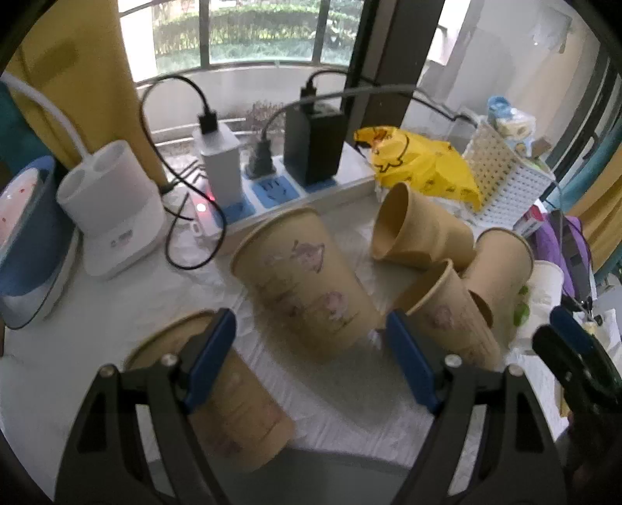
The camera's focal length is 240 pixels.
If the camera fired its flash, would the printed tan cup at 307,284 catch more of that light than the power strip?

yes

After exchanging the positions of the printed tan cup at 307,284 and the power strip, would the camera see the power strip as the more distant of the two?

no

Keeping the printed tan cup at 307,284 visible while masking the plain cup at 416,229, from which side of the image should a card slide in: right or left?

right

